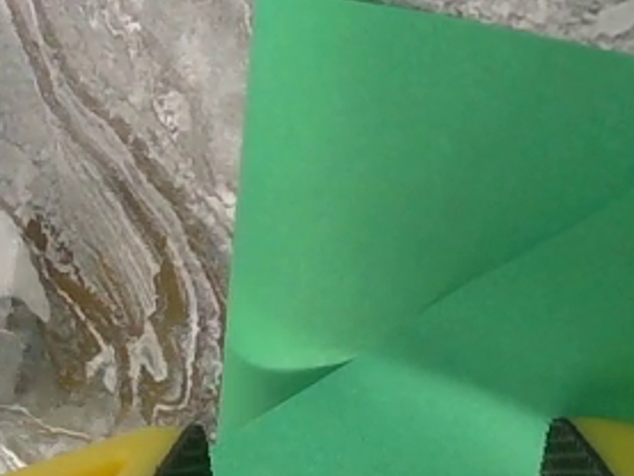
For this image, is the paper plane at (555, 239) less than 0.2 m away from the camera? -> yes
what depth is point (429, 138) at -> 0.094 m
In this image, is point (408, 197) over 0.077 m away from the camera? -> yes
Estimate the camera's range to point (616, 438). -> 0.085 m
